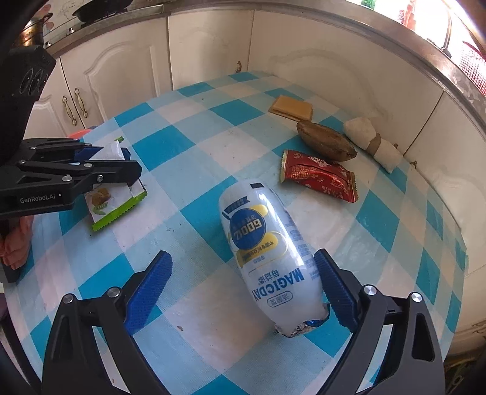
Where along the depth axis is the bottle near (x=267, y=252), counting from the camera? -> around 3.6 inches
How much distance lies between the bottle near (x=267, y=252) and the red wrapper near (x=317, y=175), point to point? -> around 3.9 inches
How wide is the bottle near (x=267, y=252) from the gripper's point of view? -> around 1.6 inches
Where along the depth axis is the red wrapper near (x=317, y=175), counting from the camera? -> around 6.2 inches
